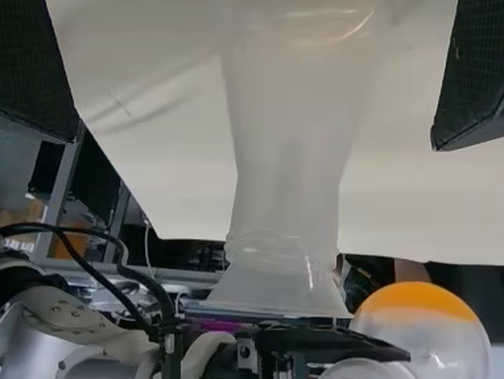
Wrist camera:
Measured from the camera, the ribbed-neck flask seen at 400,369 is 22 centimetres away.
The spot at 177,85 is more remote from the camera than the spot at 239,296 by 18 centimetres.
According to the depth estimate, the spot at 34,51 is 9 centimetres from the camera.
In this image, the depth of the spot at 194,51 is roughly 32 centimetres.
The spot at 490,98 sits 7 centimetres from the camera.
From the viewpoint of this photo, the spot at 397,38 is 28 centimetres away.
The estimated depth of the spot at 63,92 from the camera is 10 centimetres.
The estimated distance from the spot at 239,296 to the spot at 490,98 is 13 centimetres.
